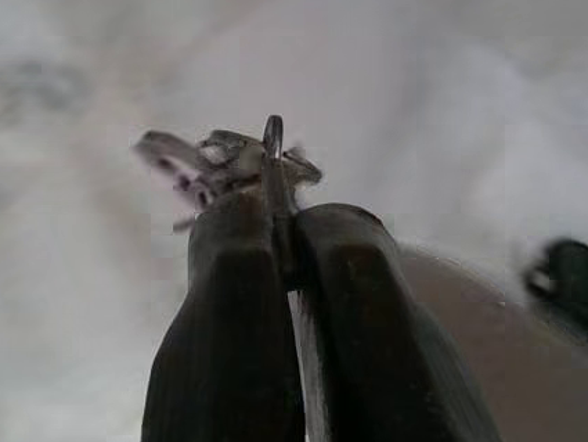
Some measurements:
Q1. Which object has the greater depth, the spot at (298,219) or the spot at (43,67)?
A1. spot at (43,67)

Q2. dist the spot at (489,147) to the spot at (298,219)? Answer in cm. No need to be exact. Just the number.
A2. 59

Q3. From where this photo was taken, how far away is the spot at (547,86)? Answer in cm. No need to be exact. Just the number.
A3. 63

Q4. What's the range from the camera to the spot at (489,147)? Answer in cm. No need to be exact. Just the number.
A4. 64

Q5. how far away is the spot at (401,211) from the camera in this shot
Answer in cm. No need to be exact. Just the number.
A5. 65

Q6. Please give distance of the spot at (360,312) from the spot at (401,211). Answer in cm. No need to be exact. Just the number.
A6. 59

